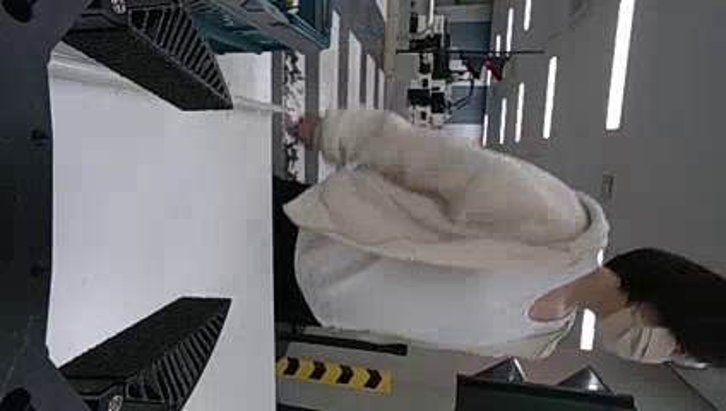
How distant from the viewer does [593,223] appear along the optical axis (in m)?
0.729

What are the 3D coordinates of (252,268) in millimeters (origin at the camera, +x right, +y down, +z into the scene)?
(-189, 110, 635)

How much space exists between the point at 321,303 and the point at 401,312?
0.602 ft

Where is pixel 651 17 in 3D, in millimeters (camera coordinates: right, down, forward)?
(2409, -1556, 3075)

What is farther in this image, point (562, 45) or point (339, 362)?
point (562, 45)

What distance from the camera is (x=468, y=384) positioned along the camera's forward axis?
5.340 ft

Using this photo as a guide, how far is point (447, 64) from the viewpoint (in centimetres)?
960.1

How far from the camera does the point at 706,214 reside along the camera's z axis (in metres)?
2.314

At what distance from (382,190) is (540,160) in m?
6.286

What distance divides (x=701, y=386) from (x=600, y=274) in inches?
95.36

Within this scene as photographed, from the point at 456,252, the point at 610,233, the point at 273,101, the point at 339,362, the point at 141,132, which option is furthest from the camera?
the point at 610,233

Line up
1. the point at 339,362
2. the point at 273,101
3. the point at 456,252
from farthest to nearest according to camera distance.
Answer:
the point at 339,362, the point at 273,101, the point at 456,252

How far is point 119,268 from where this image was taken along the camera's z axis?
0.371m

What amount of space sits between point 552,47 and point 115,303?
6.807 meters

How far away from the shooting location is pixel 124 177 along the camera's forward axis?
0.370 meters

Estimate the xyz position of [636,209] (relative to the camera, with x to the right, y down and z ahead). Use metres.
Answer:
(2.314, 0.051, 3.121)

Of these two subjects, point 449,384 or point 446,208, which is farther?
point 449,384

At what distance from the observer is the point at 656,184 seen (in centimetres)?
285.1

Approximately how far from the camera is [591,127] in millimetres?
4185

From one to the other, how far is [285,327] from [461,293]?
2.043m

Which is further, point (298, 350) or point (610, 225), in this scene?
point (610, 225)

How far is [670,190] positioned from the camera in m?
2.687

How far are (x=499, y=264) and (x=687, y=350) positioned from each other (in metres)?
0.349
